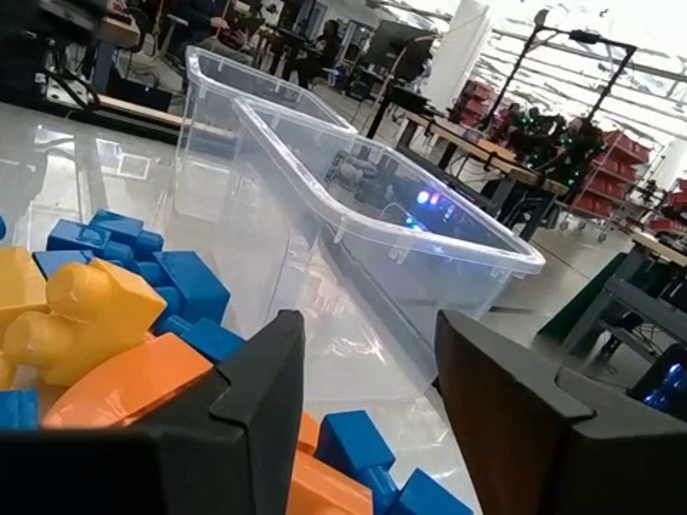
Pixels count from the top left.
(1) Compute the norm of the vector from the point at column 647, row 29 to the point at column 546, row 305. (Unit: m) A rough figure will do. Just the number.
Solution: 2.7
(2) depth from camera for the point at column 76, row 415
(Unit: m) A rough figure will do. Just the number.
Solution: 0.2
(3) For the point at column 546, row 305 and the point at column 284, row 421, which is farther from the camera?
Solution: point at column 546, row 305
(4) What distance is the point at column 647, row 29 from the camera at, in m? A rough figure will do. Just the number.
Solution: 4.3
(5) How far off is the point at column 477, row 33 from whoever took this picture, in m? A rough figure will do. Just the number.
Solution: 3.4
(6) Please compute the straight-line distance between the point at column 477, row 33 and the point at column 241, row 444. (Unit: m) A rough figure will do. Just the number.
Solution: 3.9
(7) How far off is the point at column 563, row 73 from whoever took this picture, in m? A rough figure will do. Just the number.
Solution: 4.1
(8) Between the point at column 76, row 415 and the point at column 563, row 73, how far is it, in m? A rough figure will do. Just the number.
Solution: 4.7
